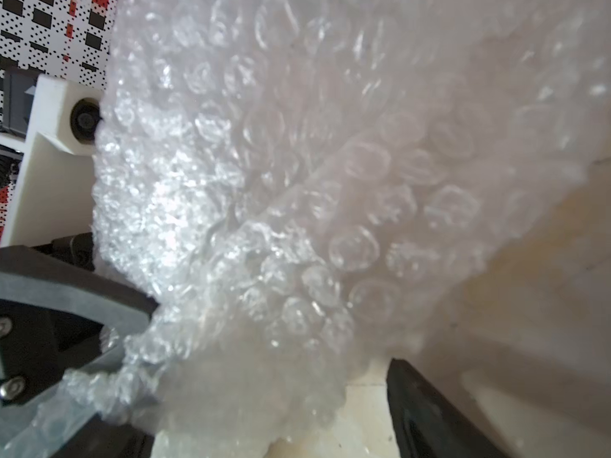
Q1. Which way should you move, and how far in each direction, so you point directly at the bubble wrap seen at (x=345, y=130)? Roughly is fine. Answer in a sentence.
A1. Jog 2 centimetres to the right and 8 centimetres up.

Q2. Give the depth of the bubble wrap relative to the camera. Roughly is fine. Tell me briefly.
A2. Depth: 7 centimetres.

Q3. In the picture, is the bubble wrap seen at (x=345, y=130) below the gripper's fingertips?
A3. No.

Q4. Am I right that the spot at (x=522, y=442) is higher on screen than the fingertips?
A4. No.

